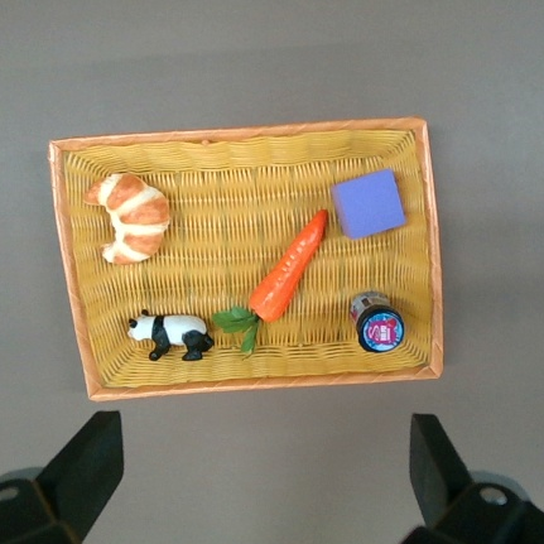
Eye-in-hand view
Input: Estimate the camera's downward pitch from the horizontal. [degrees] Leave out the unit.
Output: 81
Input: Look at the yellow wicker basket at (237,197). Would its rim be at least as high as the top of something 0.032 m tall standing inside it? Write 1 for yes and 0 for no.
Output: 1
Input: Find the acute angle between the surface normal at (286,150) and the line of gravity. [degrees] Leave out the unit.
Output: 64
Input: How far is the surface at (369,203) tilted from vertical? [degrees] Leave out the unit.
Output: 89
